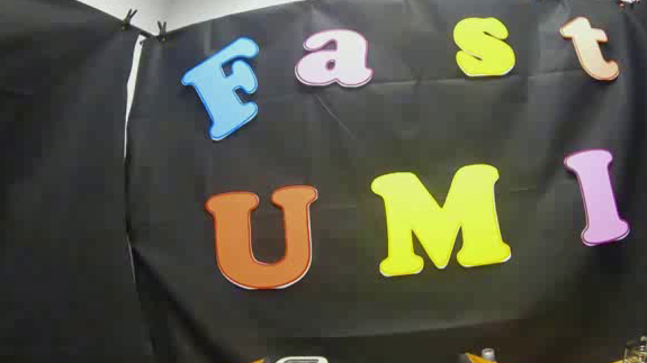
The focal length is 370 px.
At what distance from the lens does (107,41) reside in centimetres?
105.2

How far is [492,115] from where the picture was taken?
3.139ft

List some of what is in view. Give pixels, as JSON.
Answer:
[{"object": "glass jar", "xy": [641, 357]}]

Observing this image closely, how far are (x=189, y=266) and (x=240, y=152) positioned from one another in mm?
399

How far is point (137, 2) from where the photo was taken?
71.93 inches

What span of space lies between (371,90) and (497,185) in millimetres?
478

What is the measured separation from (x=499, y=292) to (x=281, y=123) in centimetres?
80.3

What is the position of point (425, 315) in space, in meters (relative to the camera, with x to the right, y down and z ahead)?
(0.254, 0.385, 0.826)

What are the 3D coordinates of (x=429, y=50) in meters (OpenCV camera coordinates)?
(0.321, -0.482, 1.040)

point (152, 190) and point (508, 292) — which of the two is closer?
point (508, 292)

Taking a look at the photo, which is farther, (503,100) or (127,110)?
(127,110)

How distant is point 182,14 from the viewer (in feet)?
6.44

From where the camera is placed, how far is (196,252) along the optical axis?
0.96 metres

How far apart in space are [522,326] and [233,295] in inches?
30.50

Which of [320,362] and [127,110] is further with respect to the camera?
[127,110]

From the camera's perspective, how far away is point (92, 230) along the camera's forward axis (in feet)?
2.80

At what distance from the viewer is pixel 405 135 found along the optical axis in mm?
977

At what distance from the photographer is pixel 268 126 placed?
1035 millimetres
